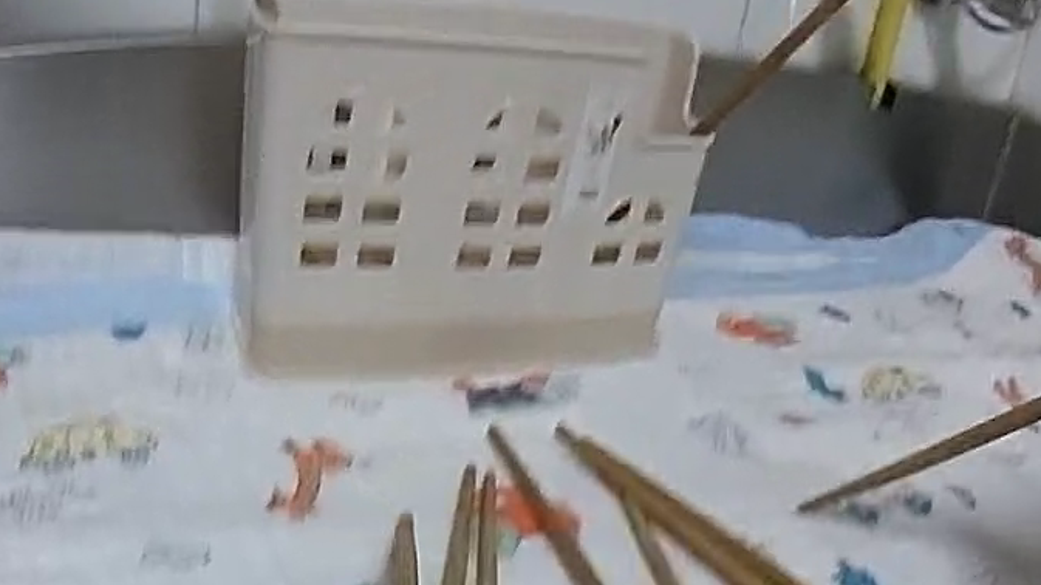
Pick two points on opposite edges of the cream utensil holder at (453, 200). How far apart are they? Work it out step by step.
Physical size ≈ 15.6 cm
Edge pixels: (466, 371), (481, 8)
Apparent size = √((481 - 466)² + (371 - 8)²) = 363 px
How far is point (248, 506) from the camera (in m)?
0.316
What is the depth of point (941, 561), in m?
0.331
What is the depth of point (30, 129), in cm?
39.2
